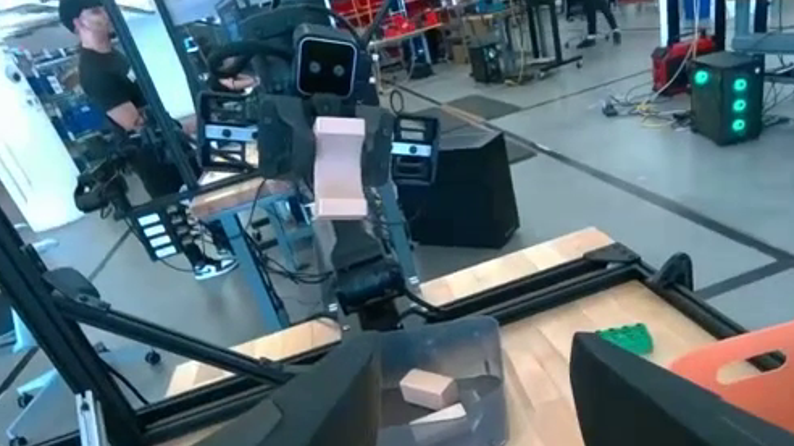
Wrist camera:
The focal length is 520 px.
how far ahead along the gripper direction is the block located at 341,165 roughly 299 millimetres
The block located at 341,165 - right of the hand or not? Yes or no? no
